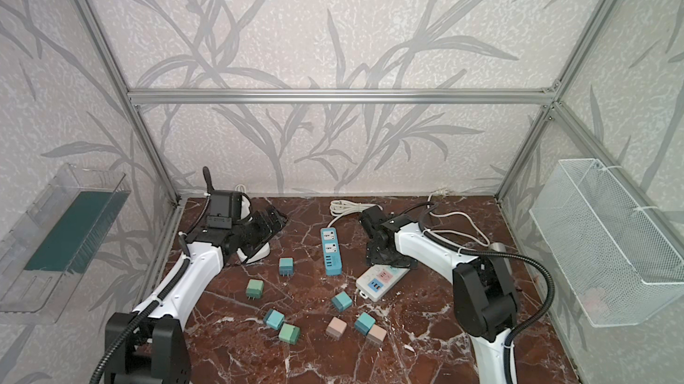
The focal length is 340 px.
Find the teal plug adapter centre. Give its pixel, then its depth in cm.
(342, 300), 95.9 cm
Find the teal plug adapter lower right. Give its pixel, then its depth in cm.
(365, 322), 91.8 cm
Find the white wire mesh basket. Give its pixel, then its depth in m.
(626, 269), 0.630 m
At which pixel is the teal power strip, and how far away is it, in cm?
(330, 244), 107.3 cm
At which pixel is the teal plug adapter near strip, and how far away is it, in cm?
(286, 266), 103.1 cm
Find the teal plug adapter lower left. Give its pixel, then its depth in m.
(275, 318), 0.925 m
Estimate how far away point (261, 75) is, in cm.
94.4
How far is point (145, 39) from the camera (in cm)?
86.8
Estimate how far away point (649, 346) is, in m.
0.726
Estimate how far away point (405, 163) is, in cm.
119.5
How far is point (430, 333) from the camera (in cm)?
92.0
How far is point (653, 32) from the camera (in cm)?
71.2
